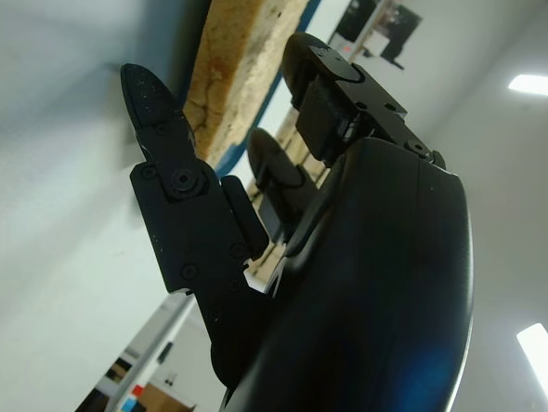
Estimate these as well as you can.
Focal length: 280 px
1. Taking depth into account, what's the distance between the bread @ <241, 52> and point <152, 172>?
60 millimeters
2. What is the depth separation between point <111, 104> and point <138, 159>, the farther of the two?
41 millimeters
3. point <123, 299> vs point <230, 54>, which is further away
point <123, 299>
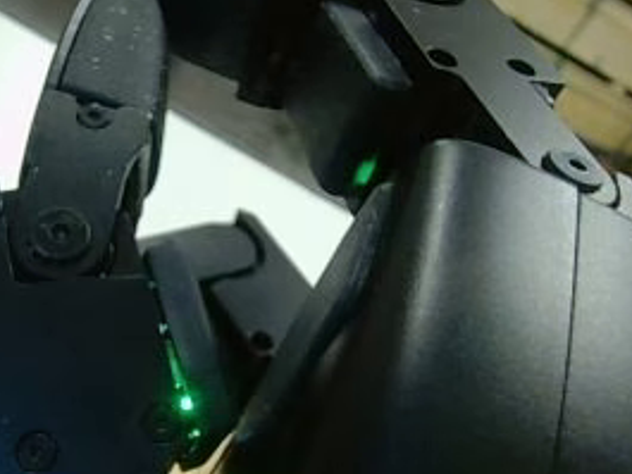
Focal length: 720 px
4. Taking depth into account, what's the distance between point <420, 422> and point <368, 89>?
55 millimeters
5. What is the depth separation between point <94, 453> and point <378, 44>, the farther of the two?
37 millimeters
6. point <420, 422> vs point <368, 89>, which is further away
point <368, 89>
